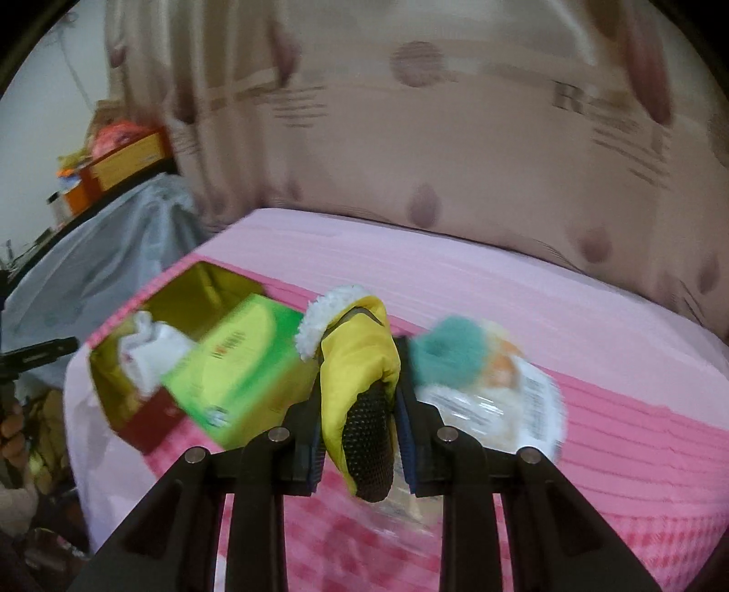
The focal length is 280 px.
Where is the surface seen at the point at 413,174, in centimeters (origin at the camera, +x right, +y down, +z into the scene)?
(7.8, -21.2, 40.5)

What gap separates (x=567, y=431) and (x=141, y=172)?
3.776 ft

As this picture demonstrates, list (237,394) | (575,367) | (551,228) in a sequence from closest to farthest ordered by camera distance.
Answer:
(237,394) → (575,367) → (551,228)

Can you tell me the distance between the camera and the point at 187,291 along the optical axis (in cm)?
37.2

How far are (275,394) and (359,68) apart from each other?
46.0 centimetres

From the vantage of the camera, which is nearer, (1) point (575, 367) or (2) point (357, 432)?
(2) point (357, 432)

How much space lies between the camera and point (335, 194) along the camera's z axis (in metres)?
0.506

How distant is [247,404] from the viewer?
7.23 inches

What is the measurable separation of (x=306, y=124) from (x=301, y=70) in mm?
110

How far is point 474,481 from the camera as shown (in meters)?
0.056

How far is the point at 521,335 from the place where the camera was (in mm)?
282

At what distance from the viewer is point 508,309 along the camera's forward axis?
1.032ft

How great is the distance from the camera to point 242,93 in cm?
43.4

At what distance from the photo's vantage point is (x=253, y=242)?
19.83 inches

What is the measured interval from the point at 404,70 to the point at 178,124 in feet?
1.778

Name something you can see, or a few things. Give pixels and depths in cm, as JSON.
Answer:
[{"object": "yellow glove", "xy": [360, 359], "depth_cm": 10.1}]

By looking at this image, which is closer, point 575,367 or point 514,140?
point 575,367

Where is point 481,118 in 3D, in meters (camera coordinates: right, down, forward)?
(0.161, -0.262, 0.296)
